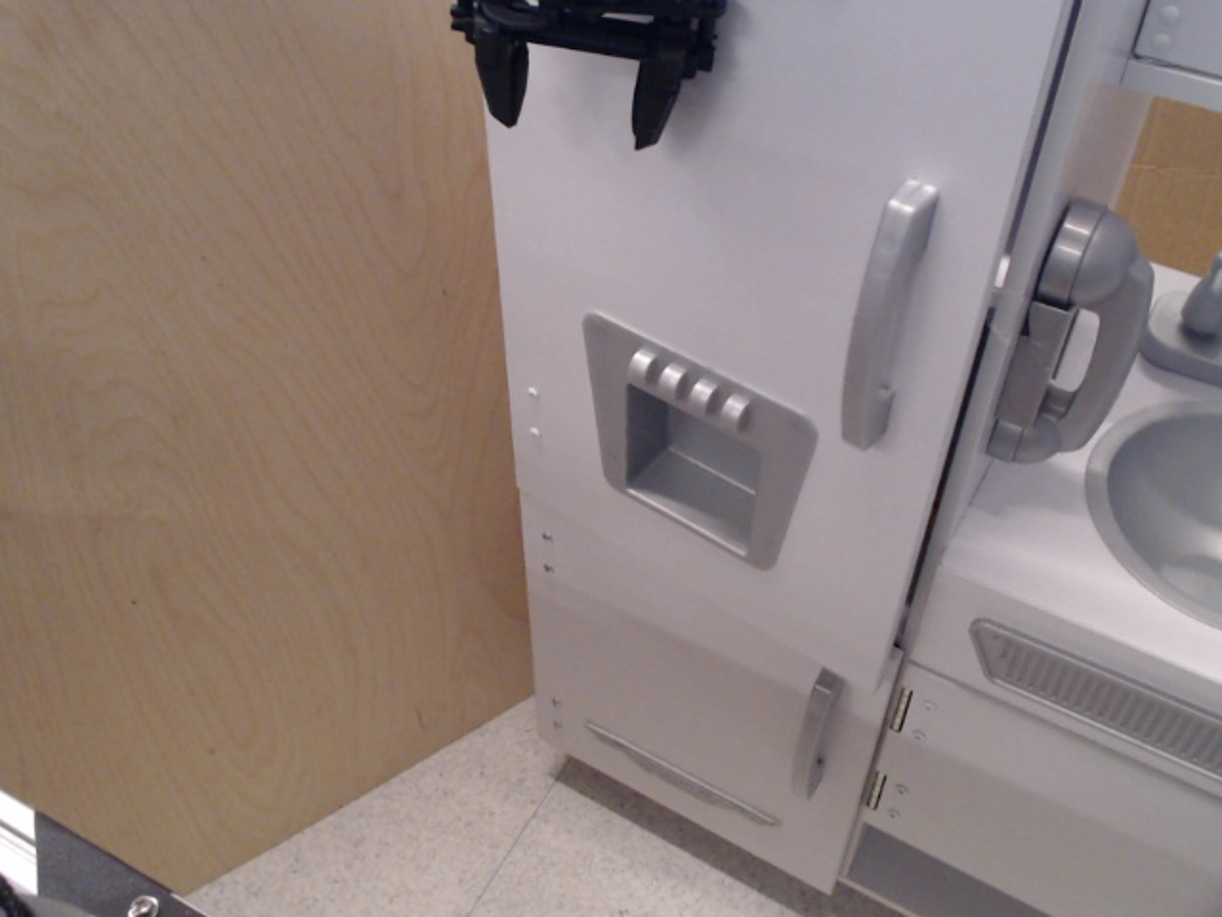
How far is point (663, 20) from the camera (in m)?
0.426
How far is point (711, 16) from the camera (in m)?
0.426
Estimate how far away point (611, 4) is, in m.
0.419
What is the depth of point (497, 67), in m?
0.450
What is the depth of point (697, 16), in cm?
42.6
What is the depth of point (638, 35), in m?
0.444
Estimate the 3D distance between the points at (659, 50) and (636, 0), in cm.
2.0
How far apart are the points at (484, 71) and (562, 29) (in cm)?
3.5
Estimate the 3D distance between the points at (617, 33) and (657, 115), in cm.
3.6
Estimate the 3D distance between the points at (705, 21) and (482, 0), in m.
0.084
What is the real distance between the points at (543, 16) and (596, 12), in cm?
3.1
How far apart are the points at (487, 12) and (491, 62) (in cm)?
1.8
